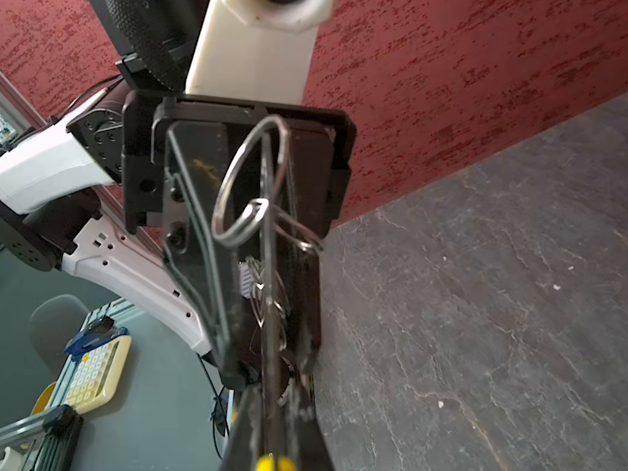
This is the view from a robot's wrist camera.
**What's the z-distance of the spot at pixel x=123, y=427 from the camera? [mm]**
approx. 680 mm

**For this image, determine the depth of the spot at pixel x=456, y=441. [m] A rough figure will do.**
approx. 0.46 m

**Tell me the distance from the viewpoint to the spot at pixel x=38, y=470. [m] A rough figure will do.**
approx. 0.68 m

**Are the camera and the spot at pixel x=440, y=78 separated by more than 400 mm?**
yes

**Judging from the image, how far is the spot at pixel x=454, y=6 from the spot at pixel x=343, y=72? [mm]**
approx. 182 mm

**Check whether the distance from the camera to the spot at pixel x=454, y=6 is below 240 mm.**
no

